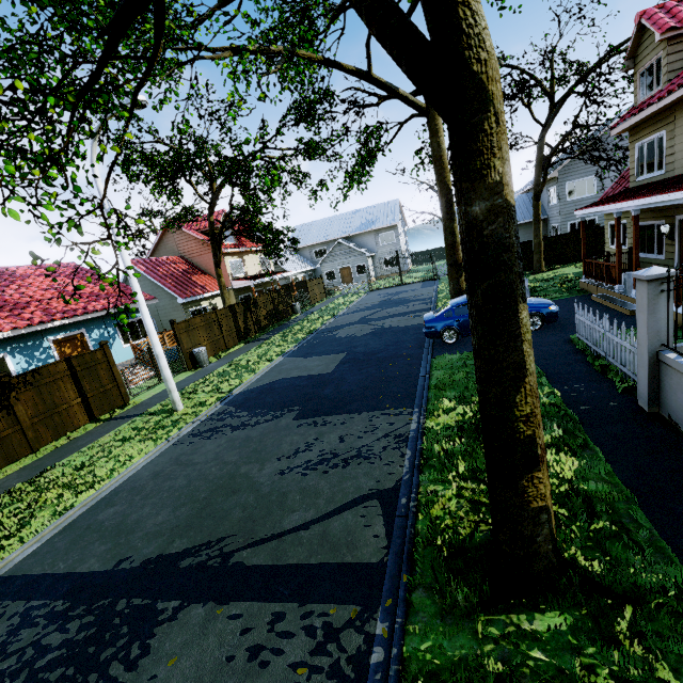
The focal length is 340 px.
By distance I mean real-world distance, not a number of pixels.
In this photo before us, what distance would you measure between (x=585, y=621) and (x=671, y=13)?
17.6 m

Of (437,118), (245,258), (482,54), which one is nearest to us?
(482,54)

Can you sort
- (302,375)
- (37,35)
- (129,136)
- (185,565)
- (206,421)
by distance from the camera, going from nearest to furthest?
(129,136) → (185,565) → (37,35) → (206,421) → (302,375)

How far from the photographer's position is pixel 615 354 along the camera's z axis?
764 cm

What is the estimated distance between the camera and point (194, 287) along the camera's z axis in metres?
25.0

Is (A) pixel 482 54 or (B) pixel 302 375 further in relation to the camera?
(B) pixel 302 375

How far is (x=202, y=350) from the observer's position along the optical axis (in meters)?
17.1

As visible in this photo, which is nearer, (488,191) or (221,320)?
(488,191)

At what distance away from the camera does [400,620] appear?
3.67 metres

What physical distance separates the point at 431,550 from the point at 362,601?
1086 mm

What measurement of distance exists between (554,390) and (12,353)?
1950cm

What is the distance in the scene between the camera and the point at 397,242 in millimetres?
42438

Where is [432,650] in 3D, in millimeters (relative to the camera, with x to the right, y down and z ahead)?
(901, 3050, 3371)

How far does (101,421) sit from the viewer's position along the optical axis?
1230 centimetres

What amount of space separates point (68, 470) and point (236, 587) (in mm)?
7199

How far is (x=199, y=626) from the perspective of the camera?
4121 mm

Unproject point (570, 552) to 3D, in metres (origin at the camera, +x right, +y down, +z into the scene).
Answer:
(2.58, 2.38, 3.86)

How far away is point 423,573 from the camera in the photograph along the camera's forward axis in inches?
165

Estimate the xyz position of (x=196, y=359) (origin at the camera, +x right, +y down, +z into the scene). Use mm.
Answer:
(-7265, 885, 17156)

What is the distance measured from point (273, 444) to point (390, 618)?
4.88 meters

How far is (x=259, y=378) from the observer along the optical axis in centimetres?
1376

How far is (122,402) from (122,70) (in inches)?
505

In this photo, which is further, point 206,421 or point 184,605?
point 206,421
